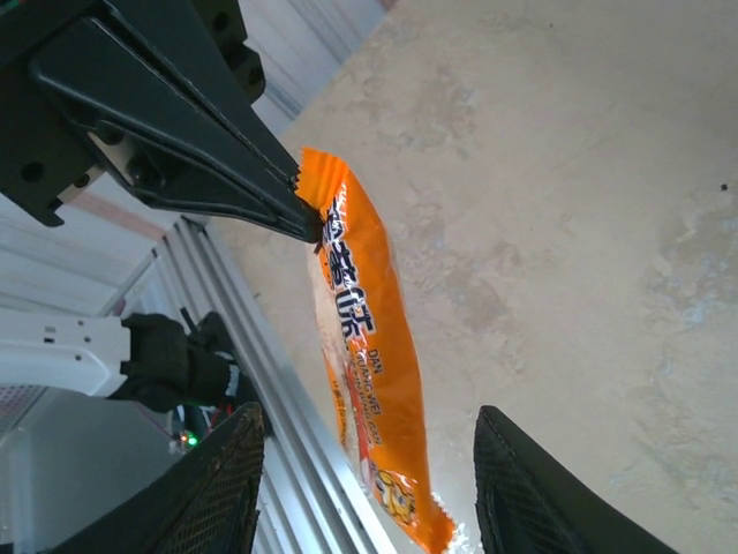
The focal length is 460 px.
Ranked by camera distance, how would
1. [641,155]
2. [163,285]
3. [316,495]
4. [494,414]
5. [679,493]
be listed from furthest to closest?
[163,285]
[316,495]
[641,155]
[679,493]
[494,414]

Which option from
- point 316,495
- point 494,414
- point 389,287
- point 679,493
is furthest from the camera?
point 316,495

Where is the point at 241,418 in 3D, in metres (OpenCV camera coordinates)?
(-0.024, 0.028, 0.088)

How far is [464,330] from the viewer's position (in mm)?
418

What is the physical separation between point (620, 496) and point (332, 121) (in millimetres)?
527

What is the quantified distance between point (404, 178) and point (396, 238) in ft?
0.24

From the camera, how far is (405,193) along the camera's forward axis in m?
0.51

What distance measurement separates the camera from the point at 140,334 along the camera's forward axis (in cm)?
46.2

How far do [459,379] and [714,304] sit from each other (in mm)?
200

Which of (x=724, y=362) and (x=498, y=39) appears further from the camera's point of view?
(x=498, y=39)

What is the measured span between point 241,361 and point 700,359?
461 mm

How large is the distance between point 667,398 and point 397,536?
0.24 meters

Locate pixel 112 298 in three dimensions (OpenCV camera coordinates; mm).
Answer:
(-433, 41, 770)

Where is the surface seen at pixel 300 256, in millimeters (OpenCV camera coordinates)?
(-82, -22, 566)

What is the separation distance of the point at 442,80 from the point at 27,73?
0.49m

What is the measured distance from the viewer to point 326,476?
0.45 metres

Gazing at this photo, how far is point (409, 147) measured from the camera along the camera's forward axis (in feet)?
1.74

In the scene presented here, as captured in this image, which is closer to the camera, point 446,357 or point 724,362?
point 724,362

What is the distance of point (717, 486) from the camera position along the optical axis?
0.29m

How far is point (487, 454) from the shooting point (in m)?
0.09

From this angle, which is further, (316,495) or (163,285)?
(163,285)

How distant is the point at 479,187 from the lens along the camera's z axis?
0.46 meters

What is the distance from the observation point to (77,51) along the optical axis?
11.4cm
